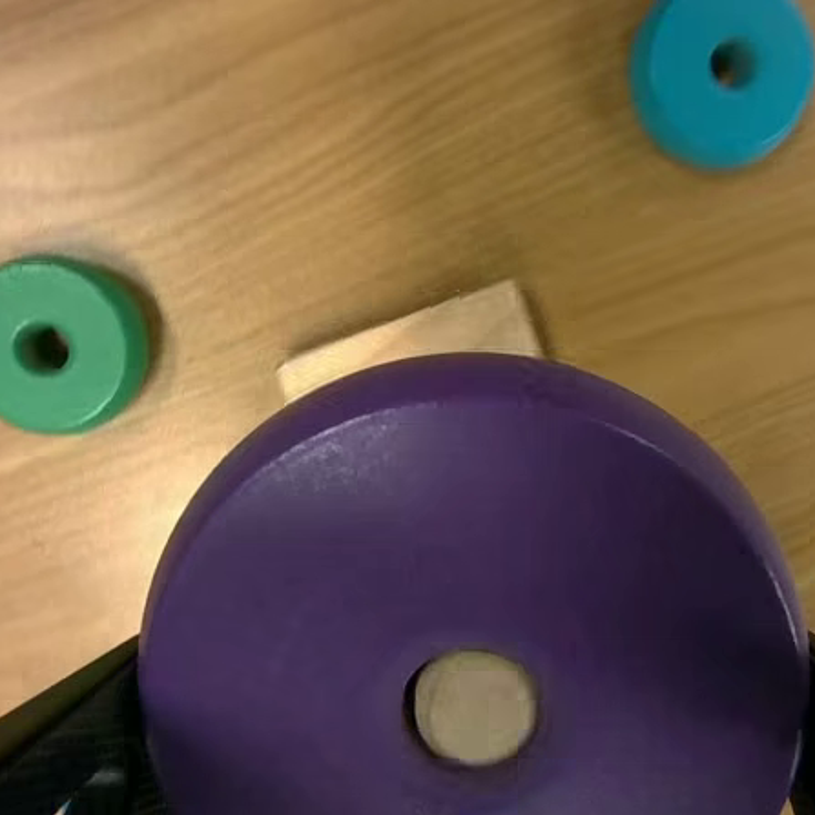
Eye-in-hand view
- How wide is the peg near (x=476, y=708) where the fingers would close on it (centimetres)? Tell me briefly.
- 1.3 centimeters or so.
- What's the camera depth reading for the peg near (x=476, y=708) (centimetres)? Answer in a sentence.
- The peg near (x=476, y=708) sits about 7.5 centimeters away.
